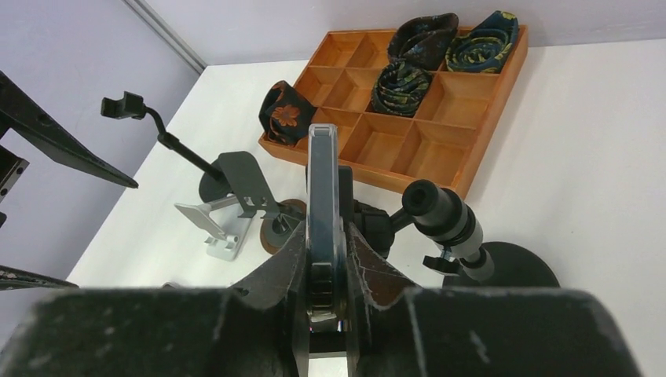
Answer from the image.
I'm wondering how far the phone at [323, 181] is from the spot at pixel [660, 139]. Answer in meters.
0.419 m
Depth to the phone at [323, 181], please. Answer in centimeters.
It's 12.4 cm away.
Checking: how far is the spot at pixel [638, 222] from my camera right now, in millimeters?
Roughly 328 mm from the viewpoint.
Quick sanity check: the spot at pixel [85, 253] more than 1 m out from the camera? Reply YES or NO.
NO
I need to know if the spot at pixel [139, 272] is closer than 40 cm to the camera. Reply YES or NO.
NO
